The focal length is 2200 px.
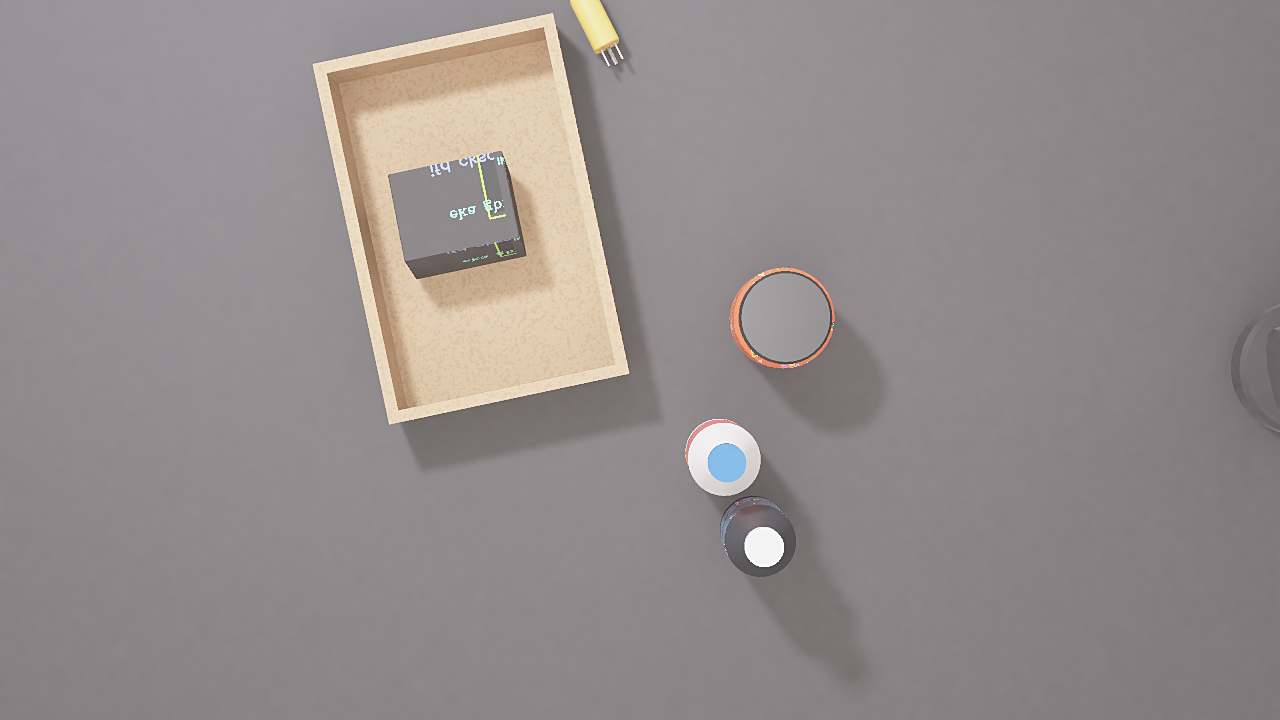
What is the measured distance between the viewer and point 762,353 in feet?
5.780

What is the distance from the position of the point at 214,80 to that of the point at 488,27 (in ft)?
0.825

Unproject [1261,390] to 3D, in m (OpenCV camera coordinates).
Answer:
(0.518, 0.025, 1.837)

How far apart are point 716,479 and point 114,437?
1.731 ft

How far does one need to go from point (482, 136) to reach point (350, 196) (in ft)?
0.450

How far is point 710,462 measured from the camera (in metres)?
1.701

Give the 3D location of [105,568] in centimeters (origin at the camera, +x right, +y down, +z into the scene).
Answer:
(-45.4, 17.7, 187.2)

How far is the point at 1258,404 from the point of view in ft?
6.026

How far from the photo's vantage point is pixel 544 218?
6.128ft

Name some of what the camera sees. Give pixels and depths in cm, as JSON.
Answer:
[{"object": "charger", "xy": [597, 27], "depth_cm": 183.4}, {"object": "bottle", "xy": [757, 536], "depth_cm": 170.0}]

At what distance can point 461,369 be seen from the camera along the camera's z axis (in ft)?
6.130

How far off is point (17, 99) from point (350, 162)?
296mm

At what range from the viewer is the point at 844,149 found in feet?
6.137

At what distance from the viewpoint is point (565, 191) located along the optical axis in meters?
1.868

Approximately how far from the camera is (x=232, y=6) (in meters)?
1.870
